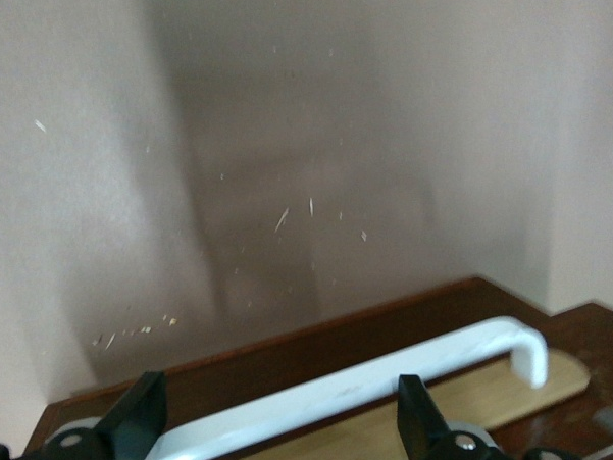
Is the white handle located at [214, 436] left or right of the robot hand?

Left

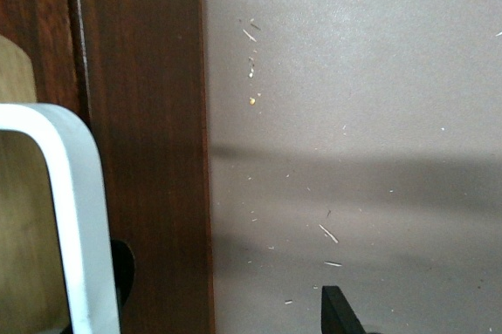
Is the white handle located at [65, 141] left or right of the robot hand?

Left

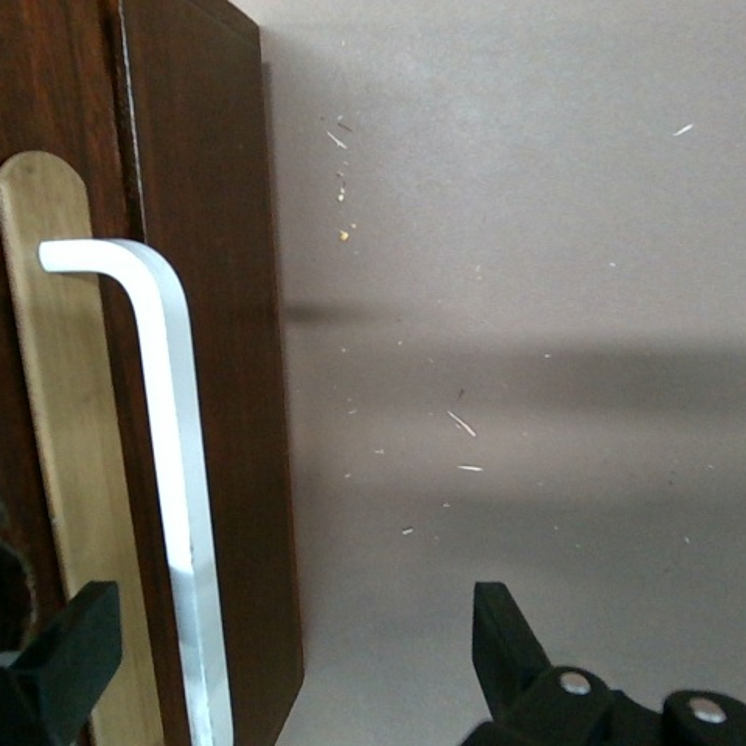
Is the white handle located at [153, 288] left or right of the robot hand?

Left

